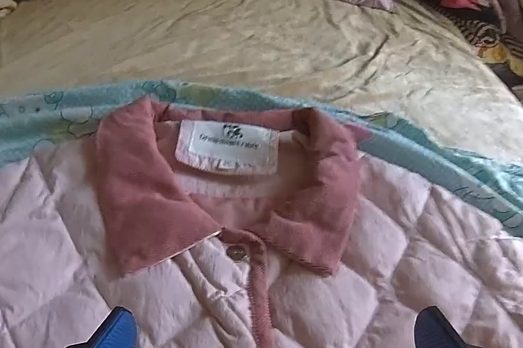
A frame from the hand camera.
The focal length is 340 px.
1. How far apart are the light blue patterned blanket seen at (29, 119) and the white label seen at (219, 146) in real space, point to point? Answer in cm. A rough figure will do. Leave out the unit.
22
2. Of the light blue patterned blanket and the beige bedcover, which has the smaller depth?
light blue patterned blanket
